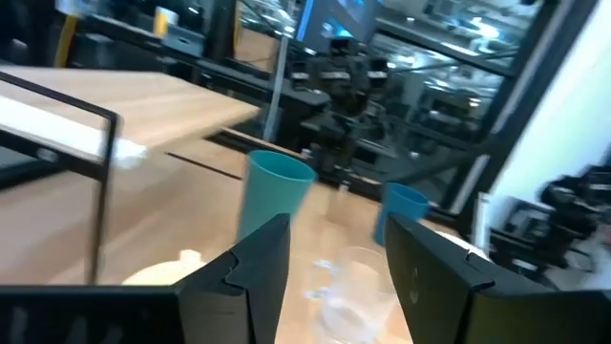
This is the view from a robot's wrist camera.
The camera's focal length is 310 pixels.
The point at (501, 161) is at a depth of 71 cm.
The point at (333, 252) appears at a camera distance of 47 cm.
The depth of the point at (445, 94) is 318 cm.
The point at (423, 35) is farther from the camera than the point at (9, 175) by 270 cm.
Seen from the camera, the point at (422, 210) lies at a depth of 52 cm.
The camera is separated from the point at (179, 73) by 226 cm.
